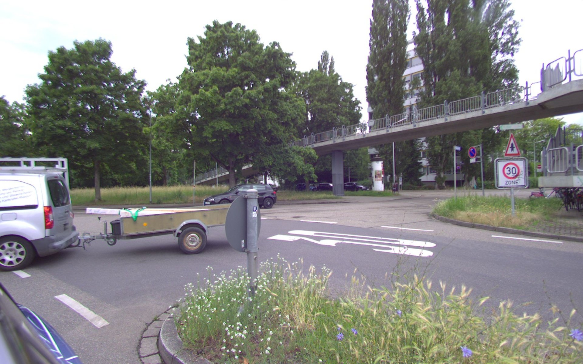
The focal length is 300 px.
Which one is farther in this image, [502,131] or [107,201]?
[502,131]

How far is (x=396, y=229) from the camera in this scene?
899cm

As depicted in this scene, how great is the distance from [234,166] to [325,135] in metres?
14.0

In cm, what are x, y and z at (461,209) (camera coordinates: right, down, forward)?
(652, 104, 1134)

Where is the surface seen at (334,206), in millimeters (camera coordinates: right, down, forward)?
(2924, 1530, 18817)

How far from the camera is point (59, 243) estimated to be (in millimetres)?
5519

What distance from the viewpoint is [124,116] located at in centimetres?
2110

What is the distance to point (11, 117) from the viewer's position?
2552 centimetres

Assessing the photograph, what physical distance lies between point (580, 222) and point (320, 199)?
57.8ft

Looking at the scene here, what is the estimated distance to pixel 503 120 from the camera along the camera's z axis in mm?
18890

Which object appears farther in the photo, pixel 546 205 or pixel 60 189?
pixel 546 205

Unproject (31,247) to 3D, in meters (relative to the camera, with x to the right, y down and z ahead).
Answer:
(-4.52, 1.15, 5.36)

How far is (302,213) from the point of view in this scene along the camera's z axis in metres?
14.3

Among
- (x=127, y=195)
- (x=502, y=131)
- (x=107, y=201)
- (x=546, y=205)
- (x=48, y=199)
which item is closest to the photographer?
(x=48, y=199)

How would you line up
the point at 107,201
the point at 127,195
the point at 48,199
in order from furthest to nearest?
the point at 127,195 > the point at 107,201 > the point at 48,199

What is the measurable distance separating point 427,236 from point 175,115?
16.2 m

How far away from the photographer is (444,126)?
2150 centimetres

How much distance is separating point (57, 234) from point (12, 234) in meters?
0.62

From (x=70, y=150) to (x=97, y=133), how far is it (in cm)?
231

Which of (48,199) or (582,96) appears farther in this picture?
(582,96)

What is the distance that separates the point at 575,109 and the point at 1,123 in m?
39.4

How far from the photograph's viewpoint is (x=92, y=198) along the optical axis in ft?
86.7

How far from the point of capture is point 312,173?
26.2 meters
